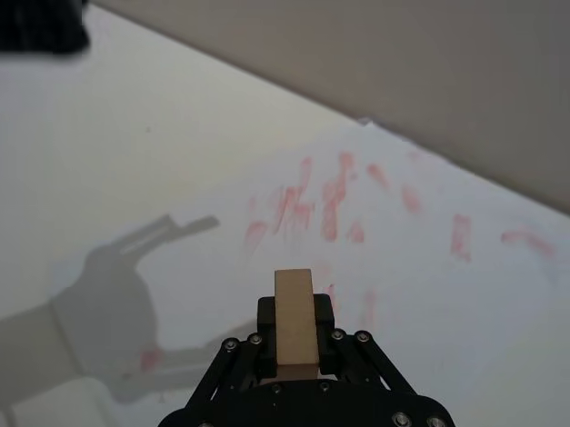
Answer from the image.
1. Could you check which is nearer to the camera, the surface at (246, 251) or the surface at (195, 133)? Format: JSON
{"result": "surface at (246, 251)"}
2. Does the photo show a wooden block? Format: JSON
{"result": true}
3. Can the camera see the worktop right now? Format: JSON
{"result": true}
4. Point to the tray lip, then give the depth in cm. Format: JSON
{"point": null, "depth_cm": null}
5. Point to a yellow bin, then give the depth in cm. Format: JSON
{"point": null, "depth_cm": null}
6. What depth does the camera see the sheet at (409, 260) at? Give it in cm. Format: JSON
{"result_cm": 24.2}
